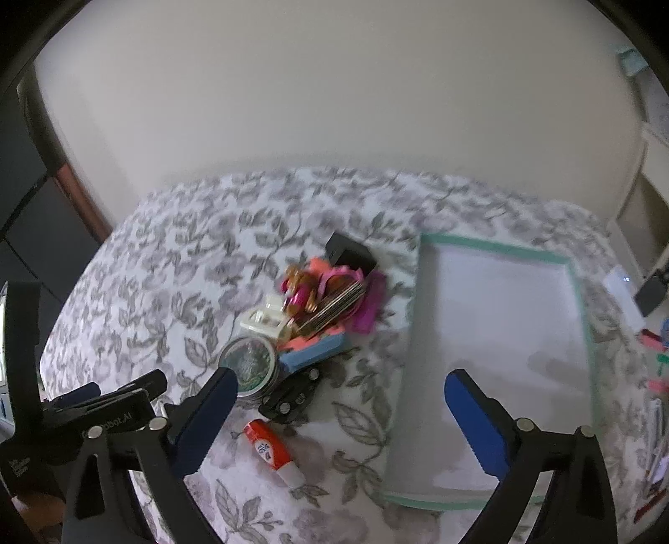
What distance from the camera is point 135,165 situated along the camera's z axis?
62.5cm

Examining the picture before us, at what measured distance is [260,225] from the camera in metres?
0.412

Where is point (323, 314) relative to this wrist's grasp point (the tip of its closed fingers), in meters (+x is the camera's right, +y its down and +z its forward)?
(-0.017, -0.017, 0.124)

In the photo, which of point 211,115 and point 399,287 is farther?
point 211,115

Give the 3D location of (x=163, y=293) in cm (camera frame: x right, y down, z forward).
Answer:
(-29.0, -0.2, 35.6)

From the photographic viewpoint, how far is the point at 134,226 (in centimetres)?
53.6

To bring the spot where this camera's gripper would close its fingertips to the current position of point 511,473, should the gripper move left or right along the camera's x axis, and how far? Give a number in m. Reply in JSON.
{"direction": "right", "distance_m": 0.046}

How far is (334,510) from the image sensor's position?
0.568 feet

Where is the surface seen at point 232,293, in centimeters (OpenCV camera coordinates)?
(-14.6, -0.1, 33.4)

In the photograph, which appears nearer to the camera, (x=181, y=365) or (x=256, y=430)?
(x=256, y=430)

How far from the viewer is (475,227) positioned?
1.126 ft

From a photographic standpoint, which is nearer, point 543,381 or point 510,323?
point 543,381

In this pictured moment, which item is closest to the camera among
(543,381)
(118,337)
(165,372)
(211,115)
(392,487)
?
(392,487)

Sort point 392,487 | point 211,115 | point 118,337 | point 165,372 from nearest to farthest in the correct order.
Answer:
point 392,487
point 165,372
point 118,337
point 211,115

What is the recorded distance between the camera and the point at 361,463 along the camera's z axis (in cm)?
19.8

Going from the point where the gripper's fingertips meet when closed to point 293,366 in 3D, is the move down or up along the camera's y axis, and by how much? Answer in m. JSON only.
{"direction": "down", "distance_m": 0.031}

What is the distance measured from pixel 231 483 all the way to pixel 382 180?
1.665ft

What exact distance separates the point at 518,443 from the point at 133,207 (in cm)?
130.1

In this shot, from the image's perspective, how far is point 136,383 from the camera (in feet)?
0.423

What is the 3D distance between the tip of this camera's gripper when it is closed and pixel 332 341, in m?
0.113

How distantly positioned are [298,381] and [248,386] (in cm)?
5.0

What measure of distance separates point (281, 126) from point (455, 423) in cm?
59.7

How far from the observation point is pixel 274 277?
33.9cm

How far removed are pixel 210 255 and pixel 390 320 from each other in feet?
1.012

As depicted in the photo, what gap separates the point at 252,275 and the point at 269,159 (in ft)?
1.150

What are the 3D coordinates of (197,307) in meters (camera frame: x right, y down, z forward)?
(-0.202, 0.018, 0.328)

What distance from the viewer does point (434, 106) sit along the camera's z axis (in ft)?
1.153
